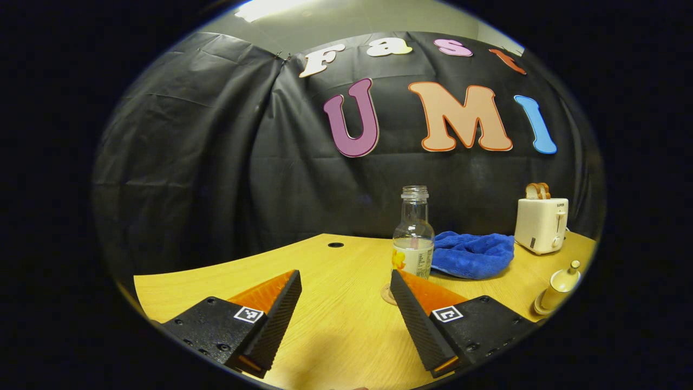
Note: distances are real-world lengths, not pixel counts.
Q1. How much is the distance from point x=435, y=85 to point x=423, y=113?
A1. 16.8 cm.

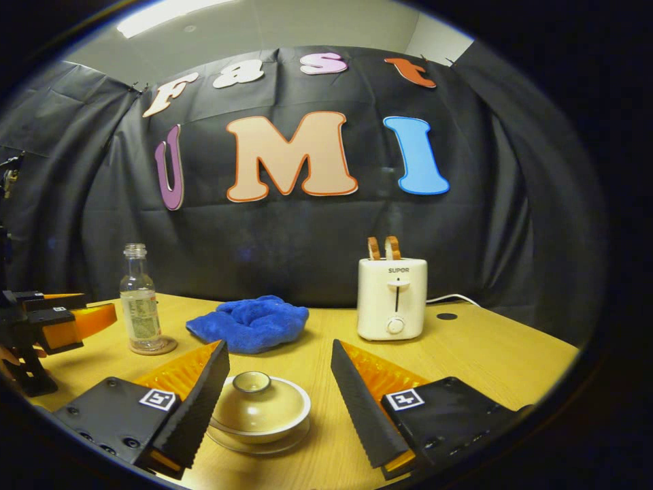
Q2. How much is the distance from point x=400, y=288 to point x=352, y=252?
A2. 26.6 cm.

